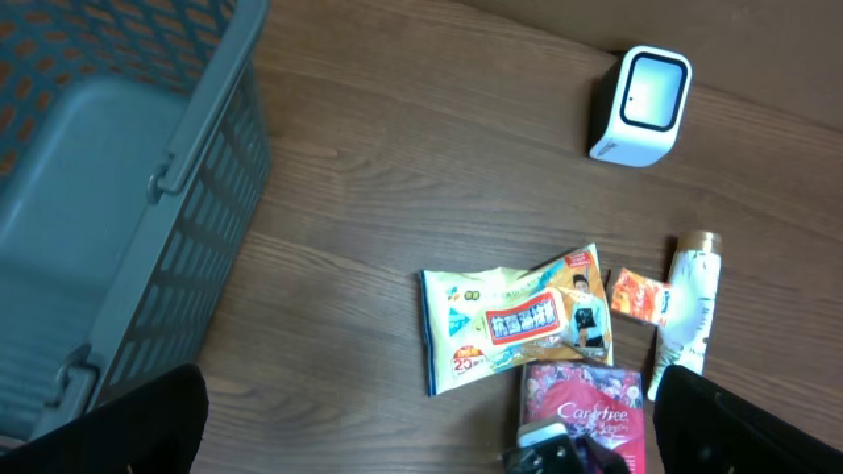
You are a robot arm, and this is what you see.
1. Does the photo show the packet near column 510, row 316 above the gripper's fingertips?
yes
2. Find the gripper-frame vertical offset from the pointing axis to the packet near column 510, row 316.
down: 21.4 centimeters
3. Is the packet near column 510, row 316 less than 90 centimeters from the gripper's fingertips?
yes
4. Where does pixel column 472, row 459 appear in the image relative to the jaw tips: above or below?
below
